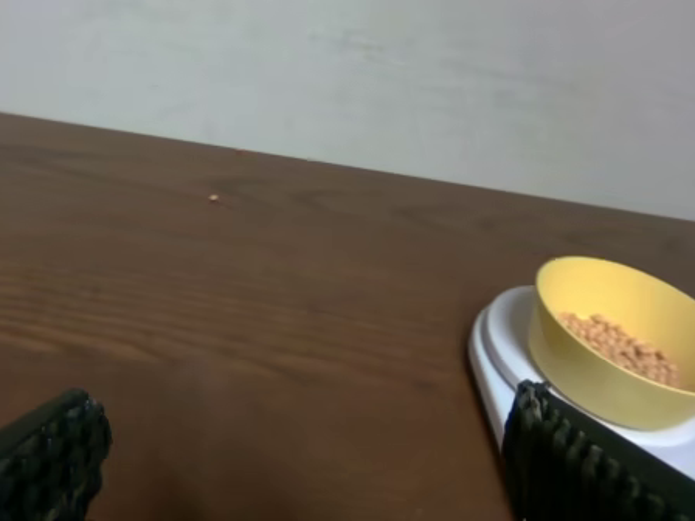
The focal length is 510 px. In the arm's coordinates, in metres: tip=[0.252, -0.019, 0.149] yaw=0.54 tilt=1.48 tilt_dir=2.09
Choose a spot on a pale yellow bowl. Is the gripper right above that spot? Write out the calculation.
Pale yellow bowl: at (636, 340)
Where the gripper would land: below the image
Error right in the image ≈ 0.247 m
Error up in the image ≈ 0.192 m
Image right, in the arm's axes = (cos(yaw), sin(yaw)) = (cos(0.54), sin(0.54)) = (0.858, 0.514)
Image up, in the arm's axes = (-sin(yaw), cos(yaw)) = (-0.514, 0.858)
Move = error right × image right + error up × image up = 0.247 × (0.858, 0.514) + 0.192 × (-0.514, 0.858) = (0.113, 0.292) m
New position = tip + move = (0.252, -0.019) + (0.113, 0.292) = (0.365, 0.273) m
Distance to move = √(0.113² + 0.292²) = 0.313 m
Lined up (within 0.02 m)? 0.313 ≥ 0.02, so no
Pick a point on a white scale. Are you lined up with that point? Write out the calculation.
White scale: at (501, 371)
Where the gripper would land: below the image
Error right in the image ≈ 0.147 m
Error up in the image ≈ 0.164 m
Image right, in the arm's axes = (cos(yaw), sin(yaw)) = (cos(0.54), sin(0.54)) = (0.858, 0.514)
Image up, in the arm's axes = (-sin(yaw), cos(yaw)) = (-0.514, 0.858)
Move = error right × image right + error up × image up = 0.147 × (0.858, 0.514) + 0.164 × (-0.514, 0.858) = (0.042, 0.216) m
New position = tip + move = (0.252, -0.019) + (0.042, 0.216) = (0.294, 0.197) m
Distance to move = √(0.042² + 0.216²) = 0.220 m
Lined up (within 0.02 m)? 0.220 ≥ 0.02, so no
